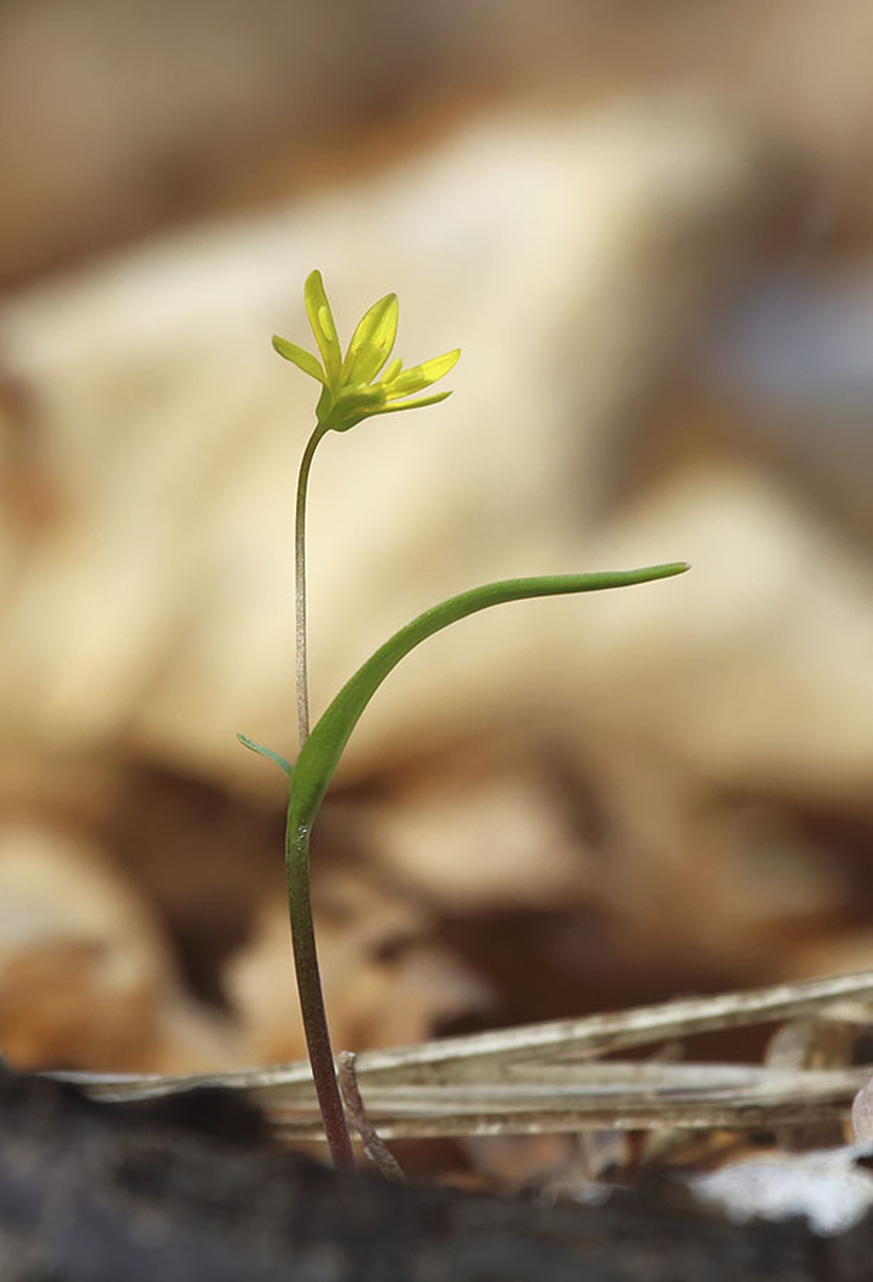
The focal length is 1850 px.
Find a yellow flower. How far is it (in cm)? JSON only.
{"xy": [361, 363], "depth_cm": 23.4}
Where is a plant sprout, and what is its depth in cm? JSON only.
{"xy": [332, 728], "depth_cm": 22.0}
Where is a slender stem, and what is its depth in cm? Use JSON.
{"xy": [314, 993], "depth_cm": 23.0}
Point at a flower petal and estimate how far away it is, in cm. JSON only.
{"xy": [323, 325], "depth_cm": 23.3}
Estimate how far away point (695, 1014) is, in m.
0.31
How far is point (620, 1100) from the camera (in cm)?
30.5
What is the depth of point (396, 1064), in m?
0.30
